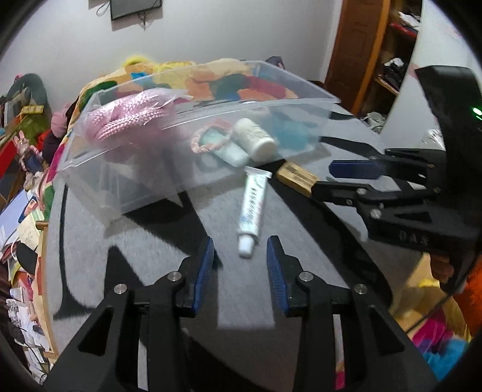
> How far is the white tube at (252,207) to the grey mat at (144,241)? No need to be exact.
around 4in
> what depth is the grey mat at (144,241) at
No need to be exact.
around 5in
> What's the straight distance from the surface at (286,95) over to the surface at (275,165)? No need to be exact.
around 4in
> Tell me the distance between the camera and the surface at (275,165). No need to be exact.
around 8in
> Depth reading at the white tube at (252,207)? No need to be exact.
around 6in
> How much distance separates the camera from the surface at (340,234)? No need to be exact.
around 6in
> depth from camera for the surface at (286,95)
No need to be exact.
around 9in
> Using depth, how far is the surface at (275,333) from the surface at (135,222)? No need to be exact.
around 6in
